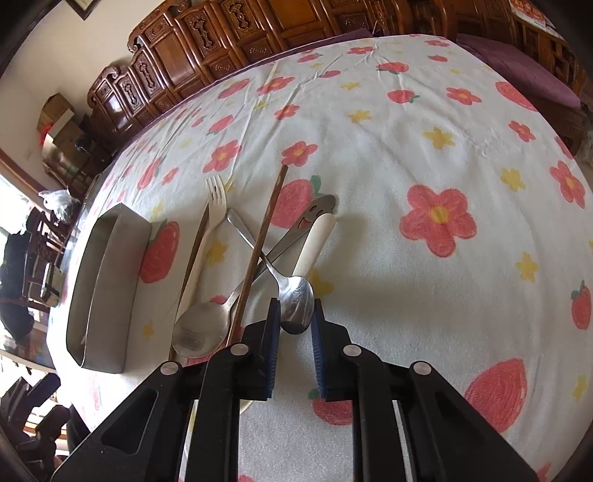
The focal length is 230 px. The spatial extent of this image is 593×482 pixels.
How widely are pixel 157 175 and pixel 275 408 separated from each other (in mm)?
380

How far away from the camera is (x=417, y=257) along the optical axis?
12.5 cm

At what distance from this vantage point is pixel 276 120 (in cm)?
24.8

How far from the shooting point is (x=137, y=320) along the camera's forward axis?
0.648 ft

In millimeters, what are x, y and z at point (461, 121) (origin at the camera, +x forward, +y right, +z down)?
(150, 160, -124)

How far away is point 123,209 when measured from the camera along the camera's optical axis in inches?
8.36

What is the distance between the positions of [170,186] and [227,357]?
0.290 meters

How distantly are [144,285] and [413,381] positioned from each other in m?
0.260

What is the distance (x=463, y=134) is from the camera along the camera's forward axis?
0.473 feet

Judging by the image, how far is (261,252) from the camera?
0.170 m

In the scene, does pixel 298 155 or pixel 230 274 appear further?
pixel 298 155

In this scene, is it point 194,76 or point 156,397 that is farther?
point 194,76

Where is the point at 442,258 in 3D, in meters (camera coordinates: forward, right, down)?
(0.118, 0.090, 0.005)

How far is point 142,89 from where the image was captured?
3.124 feet

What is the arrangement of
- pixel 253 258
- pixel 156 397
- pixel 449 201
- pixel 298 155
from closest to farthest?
pixel 156 397
pixel 449 201
pixel 253 258
pixel 298 155

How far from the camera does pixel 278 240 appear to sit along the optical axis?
0.555ft

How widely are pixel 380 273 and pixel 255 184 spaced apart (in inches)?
5.48

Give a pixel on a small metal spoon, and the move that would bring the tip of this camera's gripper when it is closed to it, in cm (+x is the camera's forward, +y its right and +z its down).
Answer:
(295,306), offset (-0.7, -0.1, -0.6)
